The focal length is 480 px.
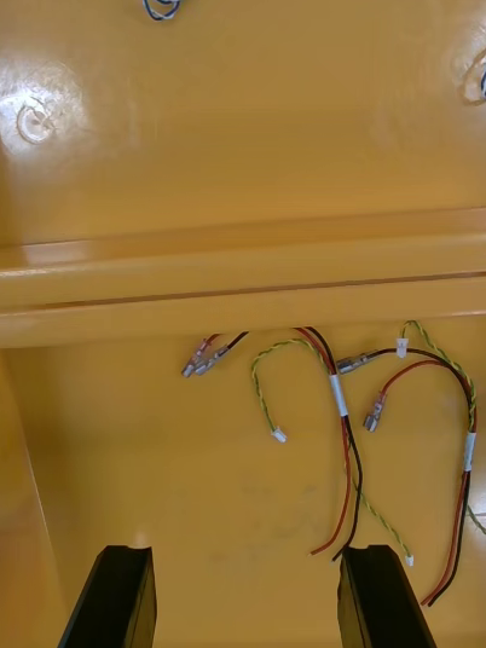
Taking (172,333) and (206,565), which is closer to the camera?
(172,333)

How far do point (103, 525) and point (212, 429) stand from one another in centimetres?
9.5

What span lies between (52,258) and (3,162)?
7.3 centimetres

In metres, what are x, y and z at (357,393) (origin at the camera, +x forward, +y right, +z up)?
(0.255, 0.061, -0.037)

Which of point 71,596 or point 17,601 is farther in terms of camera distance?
point 71,596

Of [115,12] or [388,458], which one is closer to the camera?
[115,12]

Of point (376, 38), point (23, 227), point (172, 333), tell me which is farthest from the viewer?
point (23, 227)

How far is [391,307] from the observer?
17.8 cm

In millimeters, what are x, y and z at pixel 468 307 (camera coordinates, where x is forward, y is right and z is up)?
(177, 84, 6)

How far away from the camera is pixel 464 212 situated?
218 millimetres

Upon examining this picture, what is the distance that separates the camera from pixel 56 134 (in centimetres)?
22.7

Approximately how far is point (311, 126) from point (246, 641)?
1.022ft

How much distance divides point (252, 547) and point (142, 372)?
0.415 feet

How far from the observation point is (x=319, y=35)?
0.210m

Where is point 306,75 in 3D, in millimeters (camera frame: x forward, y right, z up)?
(215, 29, 112)

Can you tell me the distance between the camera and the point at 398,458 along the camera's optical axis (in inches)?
10.40

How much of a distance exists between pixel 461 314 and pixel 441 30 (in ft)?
0.421

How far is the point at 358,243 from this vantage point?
0.570 ft

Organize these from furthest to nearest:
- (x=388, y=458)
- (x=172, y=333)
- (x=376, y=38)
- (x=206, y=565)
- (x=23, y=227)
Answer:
(x=206, y=565) → (x=388, y=458) → (x=23, y=227) → (x=376, y=38) → (x=172, y=333)

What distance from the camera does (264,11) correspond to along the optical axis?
208 mm

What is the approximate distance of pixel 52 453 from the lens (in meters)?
0.275

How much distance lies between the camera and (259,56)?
21.3 cm

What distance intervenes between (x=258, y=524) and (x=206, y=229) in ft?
0.569
